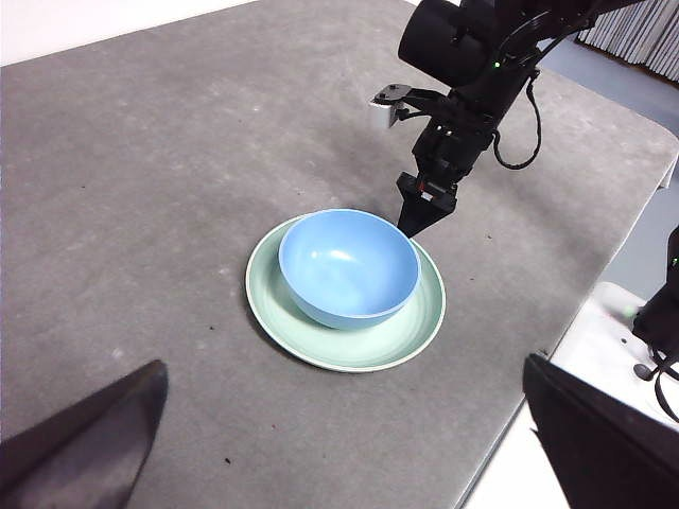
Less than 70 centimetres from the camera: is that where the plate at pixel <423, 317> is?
yes
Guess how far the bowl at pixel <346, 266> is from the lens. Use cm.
52.1 centimetres
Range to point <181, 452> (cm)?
37.2 centimetres
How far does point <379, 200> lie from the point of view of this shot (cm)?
61.3 centimetres
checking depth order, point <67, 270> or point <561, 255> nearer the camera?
point <67, 270>
